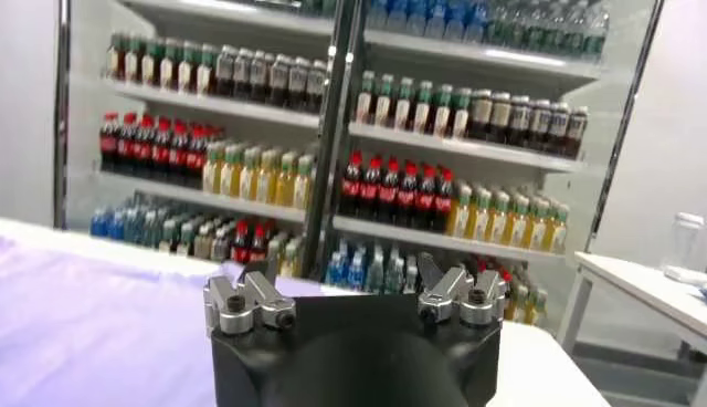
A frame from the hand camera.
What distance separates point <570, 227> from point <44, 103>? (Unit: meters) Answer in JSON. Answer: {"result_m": 2.759}
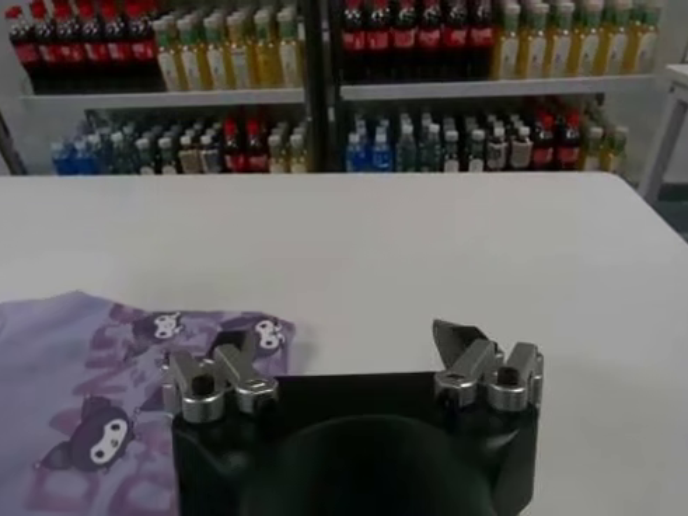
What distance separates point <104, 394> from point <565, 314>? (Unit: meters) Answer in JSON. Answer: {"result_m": 0.372}
